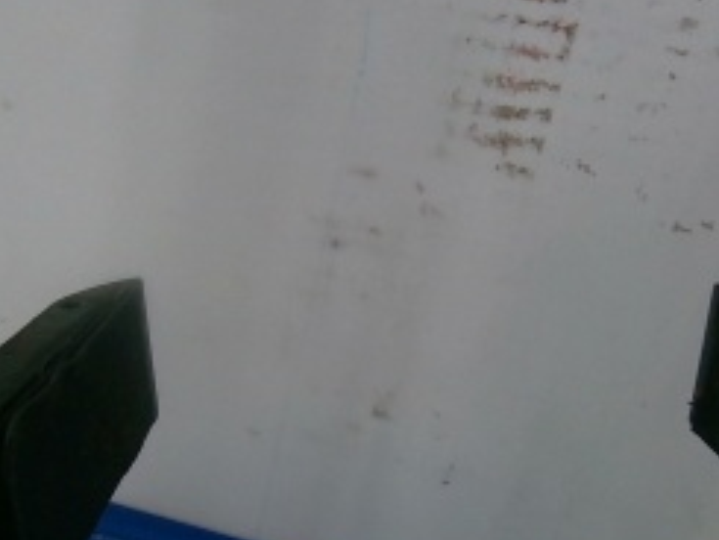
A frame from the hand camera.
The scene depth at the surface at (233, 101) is 26.2 centimeters.
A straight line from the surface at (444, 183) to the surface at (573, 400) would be 10.5 centimeters long.
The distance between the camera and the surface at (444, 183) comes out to 25.6 centimeters.
